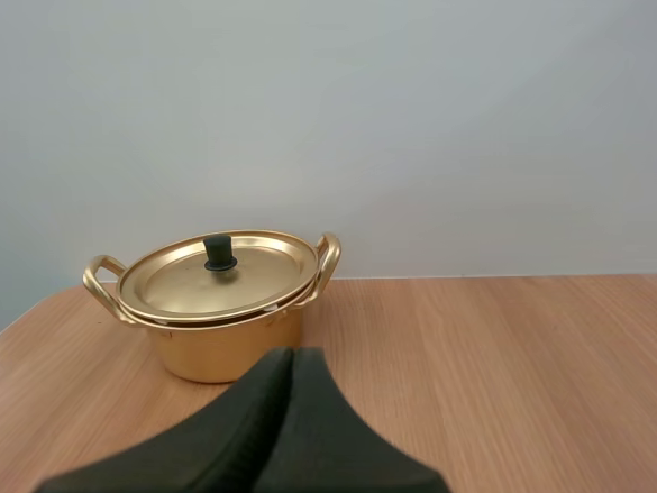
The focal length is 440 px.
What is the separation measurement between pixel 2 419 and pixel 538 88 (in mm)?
533

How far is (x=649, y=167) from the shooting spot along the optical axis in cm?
43.9

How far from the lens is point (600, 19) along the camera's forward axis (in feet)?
1.27

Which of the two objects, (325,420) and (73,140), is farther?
(73,140)

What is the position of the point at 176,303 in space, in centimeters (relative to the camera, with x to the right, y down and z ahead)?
(-11.3, 4.3, 33.0)

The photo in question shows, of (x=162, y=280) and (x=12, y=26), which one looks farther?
(x=12, y=26)

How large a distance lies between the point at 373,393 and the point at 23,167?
1.420 feet

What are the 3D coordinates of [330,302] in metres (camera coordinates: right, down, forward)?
(0.003, 0.060, 0.462)

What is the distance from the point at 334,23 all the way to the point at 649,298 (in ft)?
1.38

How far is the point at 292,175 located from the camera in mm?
461

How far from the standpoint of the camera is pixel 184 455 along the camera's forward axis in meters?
0.06

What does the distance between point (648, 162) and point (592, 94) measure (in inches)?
3.88

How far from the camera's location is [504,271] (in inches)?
19.40

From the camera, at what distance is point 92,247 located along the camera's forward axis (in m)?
0.51

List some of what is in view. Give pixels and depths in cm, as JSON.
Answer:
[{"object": "pot", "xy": [217, 323], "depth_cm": 30.8}]

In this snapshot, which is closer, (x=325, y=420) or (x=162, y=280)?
(x=325, y=420)

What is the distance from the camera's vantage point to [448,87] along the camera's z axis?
41.7 cm

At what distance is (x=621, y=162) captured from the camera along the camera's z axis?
17.23 inches
